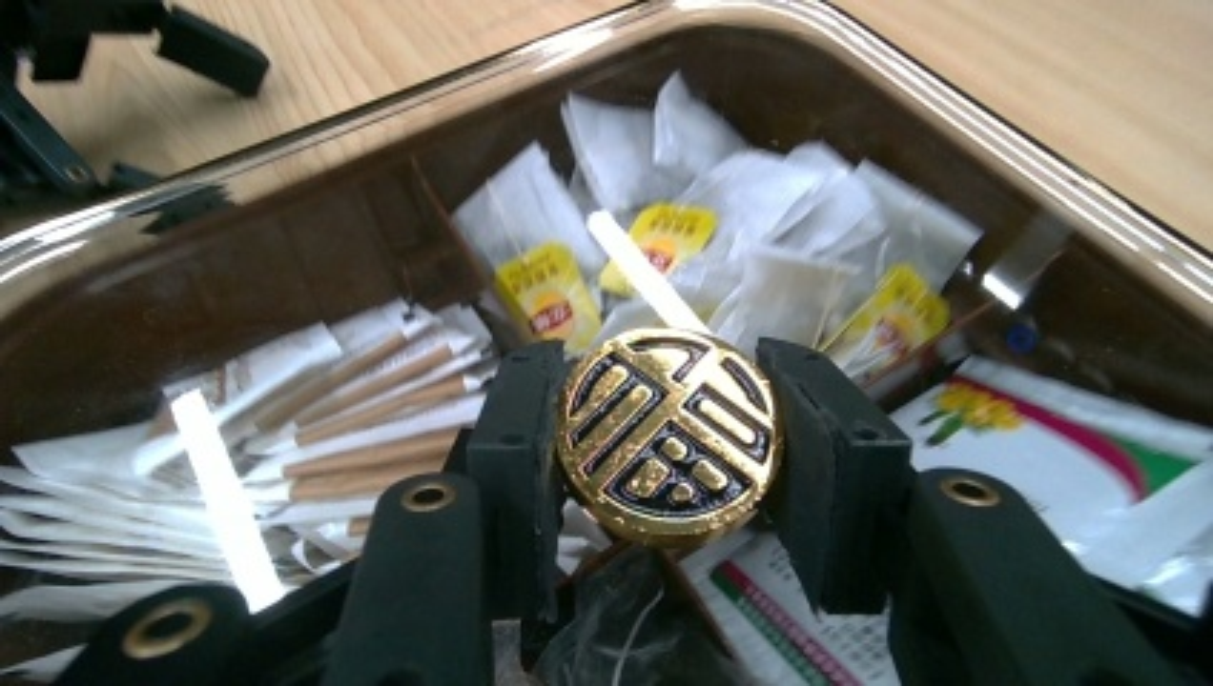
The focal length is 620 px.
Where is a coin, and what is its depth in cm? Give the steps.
Position in the image: (668, 435)
Endpoints: (655, 544), (682, 328)
Apparent span = √((682 − 655)² + (544 − 328)²) = 218 px
Real span ≈ 3.2 cm
Distance = focal length × real span / apparent span = 620 × 3.2 / 218 = 9.1 cm
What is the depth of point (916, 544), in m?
0.066
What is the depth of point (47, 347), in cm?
15.3
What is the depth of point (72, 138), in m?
0.277
